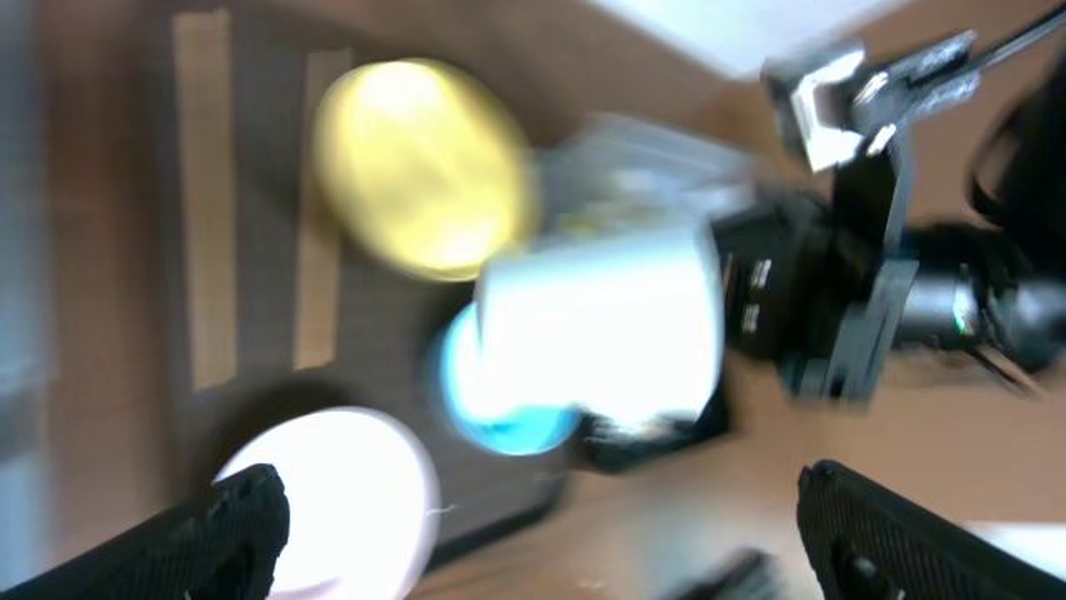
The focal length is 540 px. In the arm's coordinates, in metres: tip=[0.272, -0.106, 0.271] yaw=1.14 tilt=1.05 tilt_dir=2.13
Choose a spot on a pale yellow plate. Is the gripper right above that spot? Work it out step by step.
Pale yellow plate: at (423, 164)
Where the gripper would land: (173, 494)
Error right in the image: about 0.122 m
Error up in the image: about 0.257 m
Image right, in the arm's axes = (cos(yaw), sin(yaw)) = (cos(1.14), sin(1.14)) = (0.418, 0.909)
Image up, in the arm's axes = (-sin(yaw), cos(yaw)) = (-0.909, 0.418)
Move = error right * image right + error up * image up = 0.122 * (0.418, 0.909) + 0.257 * (-0.909, 0.418) = (-0.183, 0.218) m
New position = tip + move = (0.272, -0.106) + (-0.183, 0.218) = (0.089, 0.112) m
Length of the move = sqrt((-0.183)^2 + 0.218^2) = 0.285 m
Lined up (within 0.02 m)? 0.285 >= 0.02, so no
